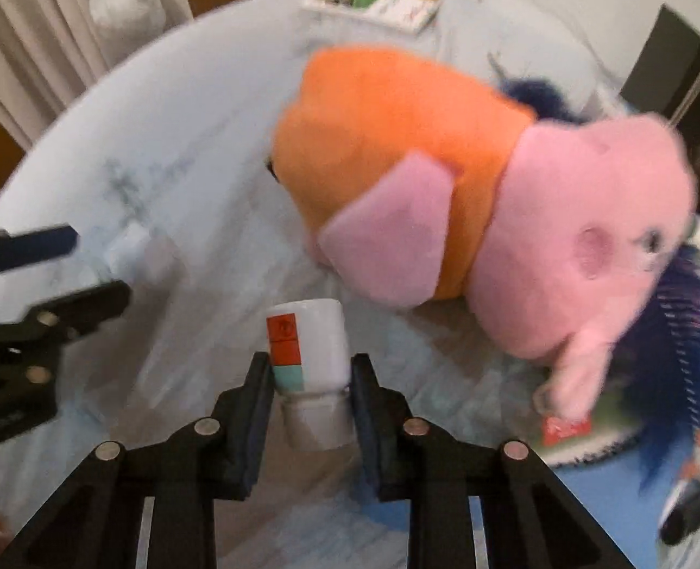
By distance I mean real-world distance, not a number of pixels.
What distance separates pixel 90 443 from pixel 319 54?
259 millimetres

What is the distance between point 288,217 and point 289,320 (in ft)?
0.379

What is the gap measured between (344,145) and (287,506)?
0.172 m

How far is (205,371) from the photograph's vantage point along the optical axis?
17.0 centimetres

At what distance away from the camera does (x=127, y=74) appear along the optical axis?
0.288m

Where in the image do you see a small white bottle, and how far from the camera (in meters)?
(309,361), 0.105 meters

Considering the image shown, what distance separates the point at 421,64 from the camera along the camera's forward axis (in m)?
0.118

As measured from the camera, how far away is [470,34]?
0.316 meters

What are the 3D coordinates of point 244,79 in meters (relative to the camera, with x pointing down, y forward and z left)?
(-0.197, 0.267, 0.096)

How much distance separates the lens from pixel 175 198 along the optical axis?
214 mm

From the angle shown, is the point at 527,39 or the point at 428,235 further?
the point at 527,39

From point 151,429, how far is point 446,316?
0.183 m

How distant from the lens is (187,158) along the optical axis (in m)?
0.228

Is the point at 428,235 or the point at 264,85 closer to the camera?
the point at 428,235

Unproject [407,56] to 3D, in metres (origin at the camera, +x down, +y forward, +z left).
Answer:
(-0.099, 0.122, -0.028)

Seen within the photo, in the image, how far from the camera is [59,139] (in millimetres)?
249

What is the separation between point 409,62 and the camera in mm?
120

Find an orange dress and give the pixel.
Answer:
(399, 164)

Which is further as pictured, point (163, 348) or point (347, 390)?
point (163, 348)
